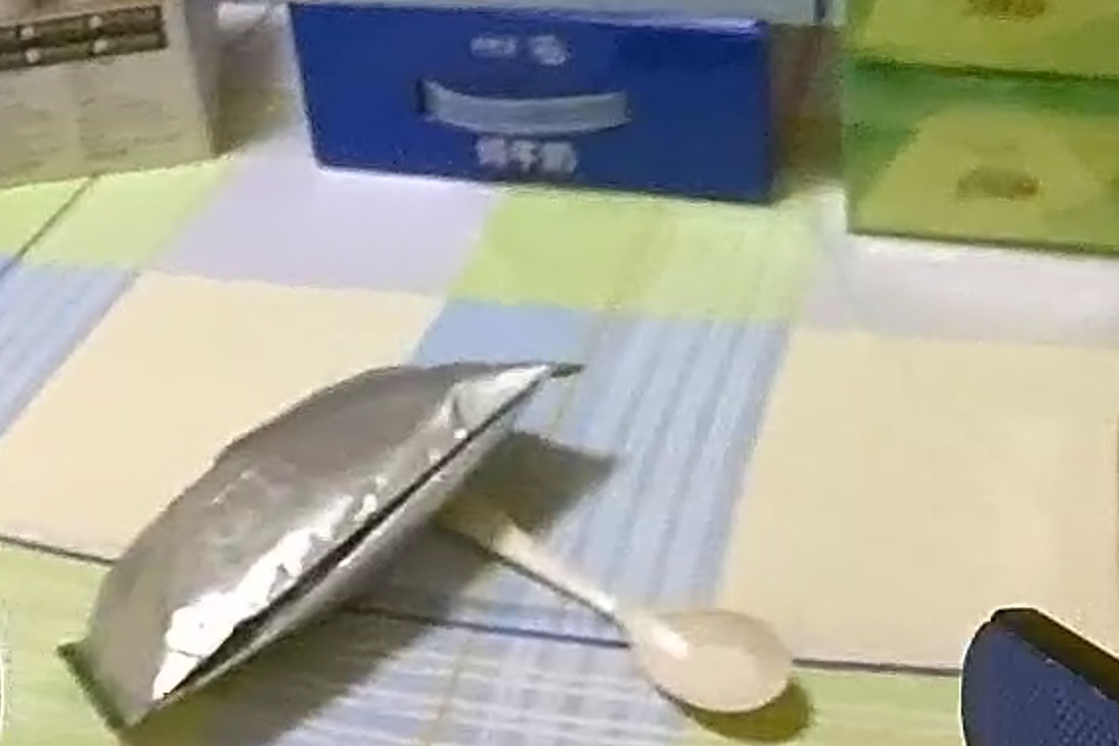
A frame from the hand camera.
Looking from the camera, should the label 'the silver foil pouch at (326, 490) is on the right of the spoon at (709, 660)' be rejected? yes
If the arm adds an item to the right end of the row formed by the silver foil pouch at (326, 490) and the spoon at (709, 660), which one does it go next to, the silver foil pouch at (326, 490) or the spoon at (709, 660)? the spoon
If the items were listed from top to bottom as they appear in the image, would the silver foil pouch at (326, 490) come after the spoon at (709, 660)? no
